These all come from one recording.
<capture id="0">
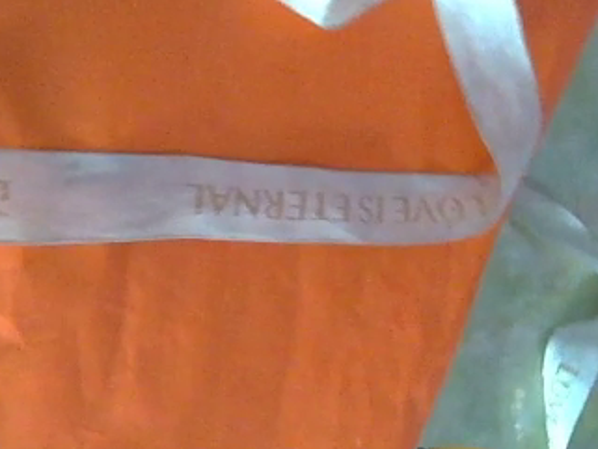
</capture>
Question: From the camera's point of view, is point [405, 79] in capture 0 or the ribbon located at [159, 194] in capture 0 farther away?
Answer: point [405, 79] in capture 0

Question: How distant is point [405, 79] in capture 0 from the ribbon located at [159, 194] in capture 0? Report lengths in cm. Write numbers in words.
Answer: ten centimetres

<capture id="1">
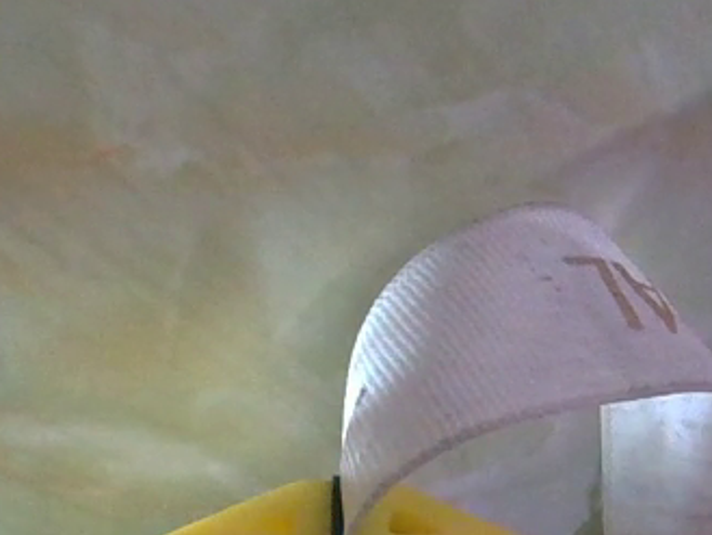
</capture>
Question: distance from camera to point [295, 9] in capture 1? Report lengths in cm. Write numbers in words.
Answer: seven centimetres

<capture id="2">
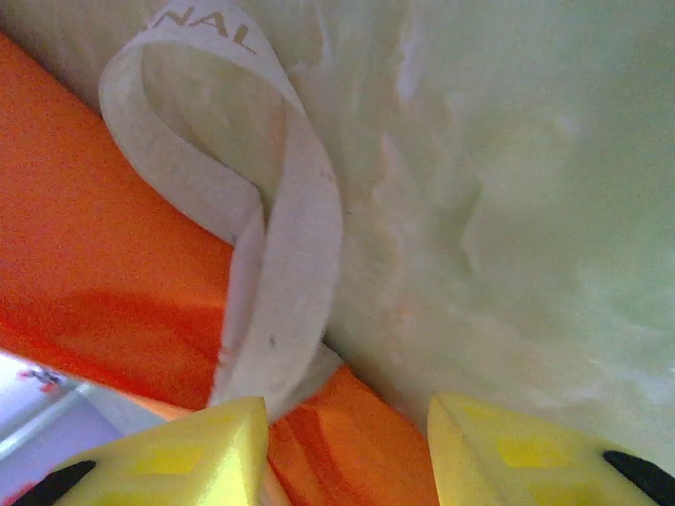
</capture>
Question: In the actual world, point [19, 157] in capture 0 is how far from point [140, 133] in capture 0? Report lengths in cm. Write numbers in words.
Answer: four centimetres

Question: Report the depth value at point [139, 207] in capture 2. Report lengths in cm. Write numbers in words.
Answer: fifteen centimetres

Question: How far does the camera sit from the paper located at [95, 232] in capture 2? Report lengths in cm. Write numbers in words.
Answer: thirteen centimetres

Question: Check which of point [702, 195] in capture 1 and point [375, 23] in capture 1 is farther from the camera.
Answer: point [702, 195] in capture 1

